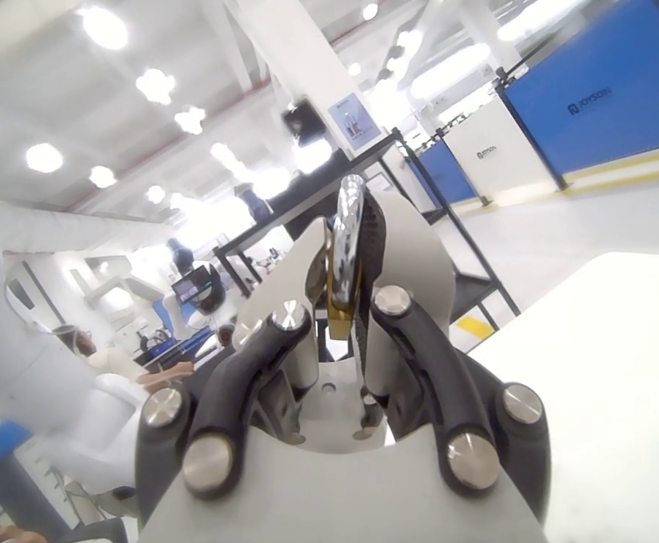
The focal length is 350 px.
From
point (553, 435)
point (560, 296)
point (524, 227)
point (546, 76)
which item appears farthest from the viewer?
point (524, 227)

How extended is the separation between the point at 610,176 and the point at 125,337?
6234 mm

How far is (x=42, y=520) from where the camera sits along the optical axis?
2738 millimetres

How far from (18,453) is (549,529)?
3844 millimetres

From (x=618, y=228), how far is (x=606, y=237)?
8.2 cm

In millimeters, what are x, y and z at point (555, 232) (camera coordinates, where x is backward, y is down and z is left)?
(-2419, -280, -1653)

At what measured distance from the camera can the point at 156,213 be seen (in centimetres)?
660.6

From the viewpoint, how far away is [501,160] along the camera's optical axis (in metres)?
3.600

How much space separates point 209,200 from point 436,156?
13.224 ft

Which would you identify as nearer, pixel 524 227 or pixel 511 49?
pixel 524 227

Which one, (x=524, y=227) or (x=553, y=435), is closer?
(x=553, y=435)

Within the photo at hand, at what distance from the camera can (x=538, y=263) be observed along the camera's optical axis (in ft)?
7.388

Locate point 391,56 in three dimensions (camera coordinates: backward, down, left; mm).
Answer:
(-5670, -3800, -1081)

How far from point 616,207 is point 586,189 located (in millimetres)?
674

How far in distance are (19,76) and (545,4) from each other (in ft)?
23.887

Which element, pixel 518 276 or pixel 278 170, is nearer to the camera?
pixel 518 276

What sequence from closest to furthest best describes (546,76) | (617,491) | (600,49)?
(617,491)
(600,49)
(546,76)

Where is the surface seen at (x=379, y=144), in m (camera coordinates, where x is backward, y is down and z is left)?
(-1.282, -0.485, -0.188)

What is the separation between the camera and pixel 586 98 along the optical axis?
7.342ft

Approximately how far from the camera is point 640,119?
199.1 cm

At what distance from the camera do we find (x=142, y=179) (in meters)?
6.060

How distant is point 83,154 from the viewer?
4.984m

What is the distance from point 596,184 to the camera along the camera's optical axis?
2.540 m
